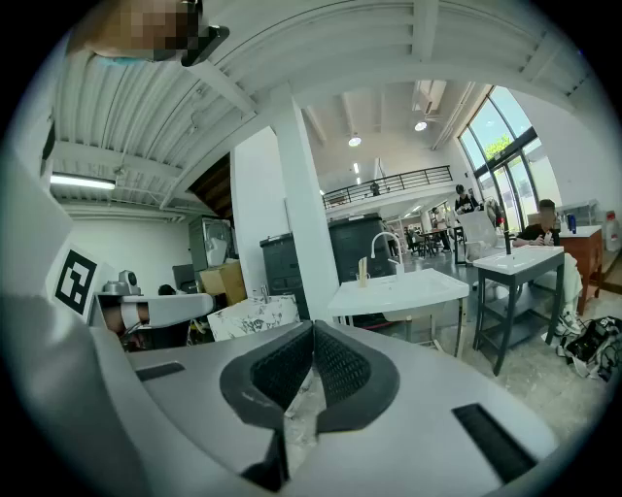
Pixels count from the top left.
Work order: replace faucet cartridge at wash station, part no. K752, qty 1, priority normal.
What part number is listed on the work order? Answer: K752
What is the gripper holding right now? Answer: Nothing, it's empty
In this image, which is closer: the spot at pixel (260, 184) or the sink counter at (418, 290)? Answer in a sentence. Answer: Measured from the camera, the closer of the spot at pixel (260, 184) and the sink counter at (418, 290) is the sink counter at (418, 290).
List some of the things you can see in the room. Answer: White sink, tall faucet, dark cart, cardboard box, people, railing, windows
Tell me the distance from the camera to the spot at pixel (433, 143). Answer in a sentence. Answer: From where the picture was taken, the spot at pixel (433, 143) is about 4.38 meters away.
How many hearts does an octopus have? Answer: An octopus has three hearts.
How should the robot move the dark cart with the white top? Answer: Clear anything off its top first, then push it slowly by the frame while keeping away from the person nearby.
